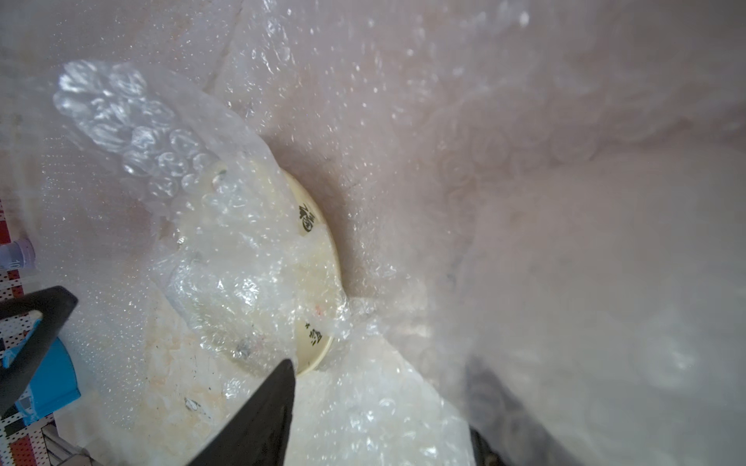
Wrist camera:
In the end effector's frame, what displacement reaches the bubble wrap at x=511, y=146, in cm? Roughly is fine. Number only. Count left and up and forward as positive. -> -6, +6, +7
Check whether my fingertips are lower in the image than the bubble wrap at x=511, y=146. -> yes
